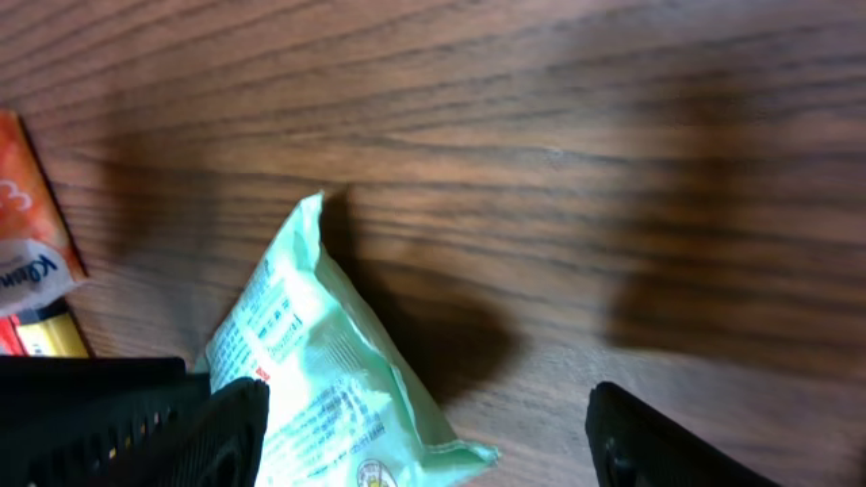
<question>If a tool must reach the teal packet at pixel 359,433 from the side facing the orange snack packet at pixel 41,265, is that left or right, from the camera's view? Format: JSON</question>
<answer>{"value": "left"}</answer>
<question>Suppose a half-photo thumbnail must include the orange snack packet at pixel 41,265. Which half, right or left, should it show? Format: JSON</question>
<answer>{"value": "left"}</answer>
